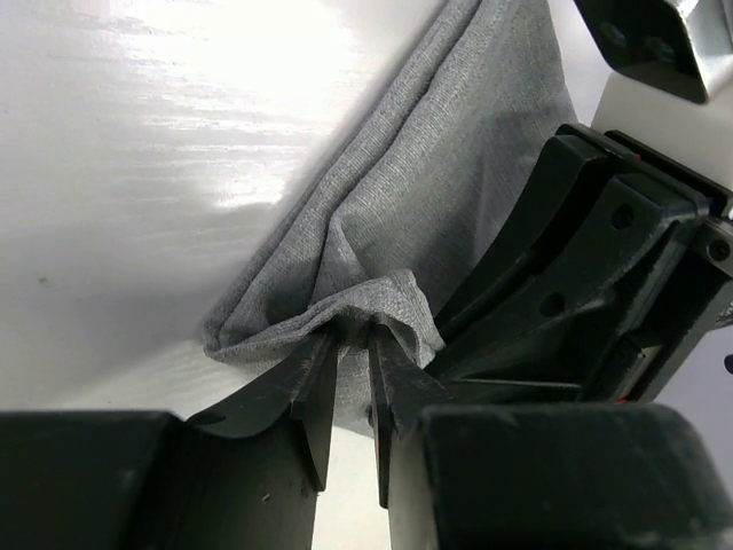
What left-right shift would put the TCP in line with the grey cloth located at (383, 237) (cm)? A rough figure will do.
Right 1 cm.
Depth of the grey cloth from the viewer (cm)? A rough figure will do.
18 cm.
